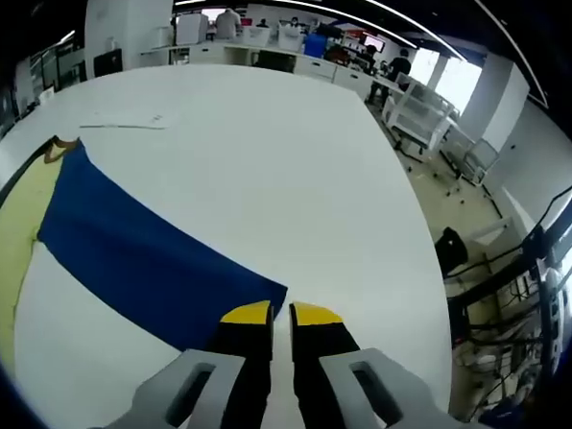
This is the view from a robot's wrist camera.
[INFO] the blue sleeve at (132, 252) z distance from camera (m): 0.141
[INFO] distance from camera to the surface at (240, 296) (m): 0.146
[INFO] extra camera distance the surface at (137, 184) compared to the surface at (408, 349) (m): 0.061
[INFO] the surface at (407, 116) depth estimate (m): 1.379
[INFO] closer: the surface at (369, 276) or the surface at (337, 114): surface at (369, 276)
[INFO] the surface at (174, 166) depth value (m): 0.228
